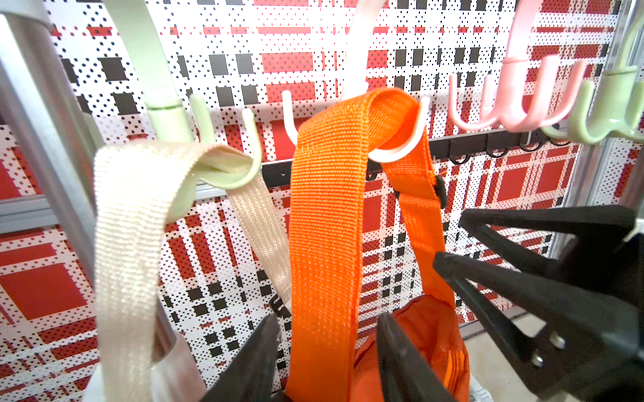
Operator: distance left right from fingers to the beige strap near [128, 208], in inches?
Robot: 2.3 in left.
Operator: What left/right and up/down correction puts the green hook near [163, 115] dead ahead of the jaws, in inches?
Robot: 2.8 in left, then 2.9 in up.
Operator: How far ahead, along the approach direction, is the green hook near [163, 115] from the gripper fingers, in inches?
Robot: 1.6 in.
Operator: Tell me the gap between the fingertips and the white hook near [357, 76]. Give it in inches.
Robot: 4.5 in.
